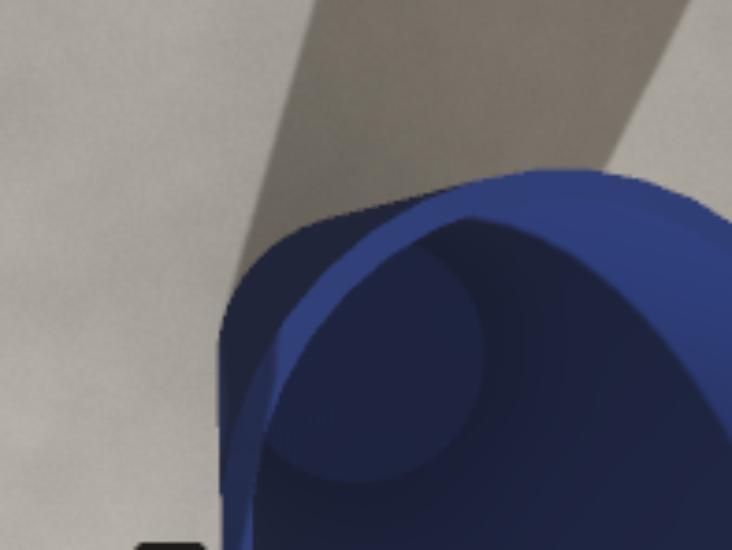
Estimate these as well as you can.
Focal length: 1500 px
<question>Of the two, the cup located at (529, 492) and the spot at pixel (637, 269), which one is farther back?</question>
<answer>Probably the cup located at (529, 492).</answer>
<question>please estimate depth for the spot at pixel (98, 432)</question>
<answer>Close to 246 mm.</answer>
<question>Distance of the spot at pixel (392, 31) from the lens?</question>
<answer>It's about 250 mm away.</answer>
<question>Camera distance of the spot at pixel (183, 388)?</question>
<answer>It's 248 mm away.</answer>
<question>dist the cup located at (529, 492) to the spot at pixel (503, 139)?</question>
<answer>It's about 64 mm.</answer>
